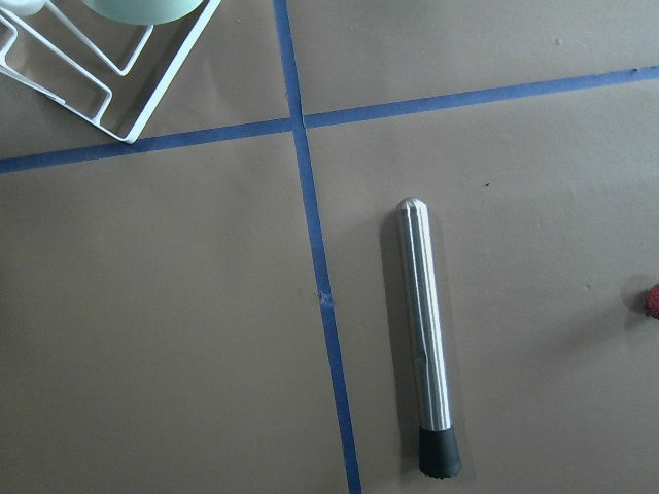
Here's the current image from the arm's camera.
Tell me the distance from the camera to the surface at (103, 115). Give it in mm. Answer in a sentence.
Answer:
Along the camera's viewing axis, the surface at (103, 115) is 345mm out.
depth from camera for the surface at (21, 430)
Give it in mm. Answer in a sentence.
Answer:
The distance from the camera to the surface at (21, 430) is 354mm.
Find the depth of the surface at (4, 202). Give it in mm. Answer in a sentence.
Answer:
The estimated depth of the surface at (4, 202) from the camera is 345mm.
